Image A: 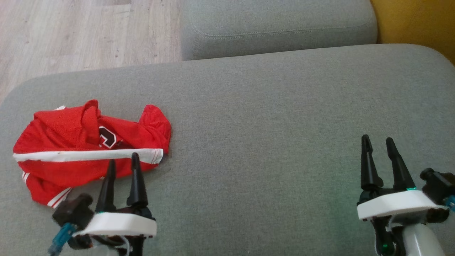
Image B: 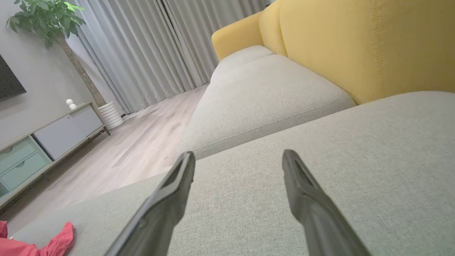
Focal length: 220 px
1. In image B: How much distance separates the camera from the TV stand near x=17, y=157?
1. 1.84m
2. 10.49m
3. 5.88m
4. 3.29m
1
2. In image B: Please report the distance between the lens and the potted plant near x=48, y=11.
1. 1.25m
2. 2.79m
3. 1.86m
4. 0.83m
2
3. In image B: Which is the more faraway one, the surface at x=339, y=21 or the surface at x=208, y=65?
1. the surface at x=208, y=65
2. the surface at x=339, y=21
1
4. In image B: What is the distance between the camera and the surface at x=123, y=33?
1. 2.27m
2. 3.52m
2
